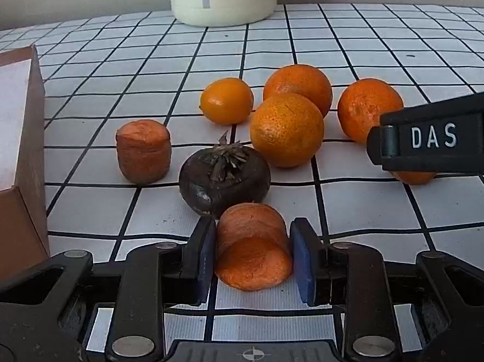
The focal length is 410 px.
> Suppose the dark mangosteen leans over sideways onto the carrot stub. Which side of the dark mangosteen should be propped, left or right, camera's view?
left
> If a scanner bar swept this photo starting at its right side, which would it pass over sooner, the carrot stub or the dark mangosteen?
the dark mangosteen
